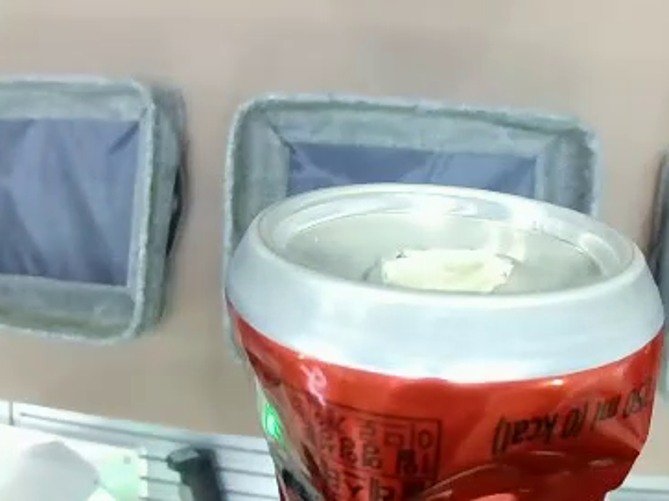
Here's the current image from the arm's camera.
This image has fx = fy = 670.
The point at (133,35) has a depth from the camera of 59 cm.
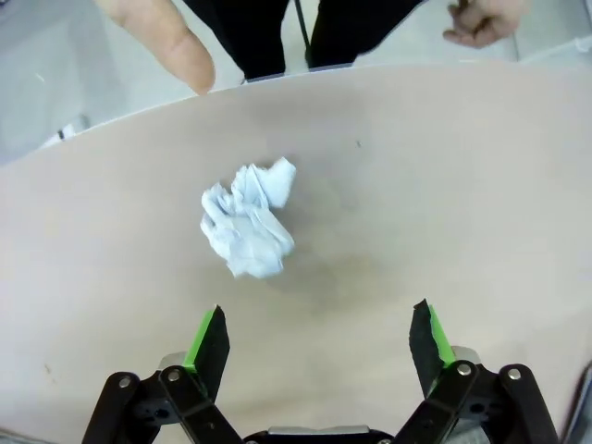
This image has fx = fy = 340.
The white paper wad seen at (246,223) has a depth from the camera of 17 cm.
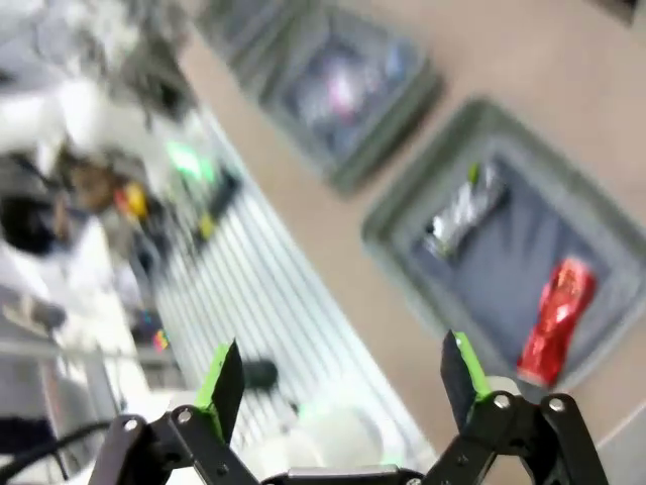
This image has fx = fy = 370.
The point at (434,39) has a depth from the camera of 49 cm.
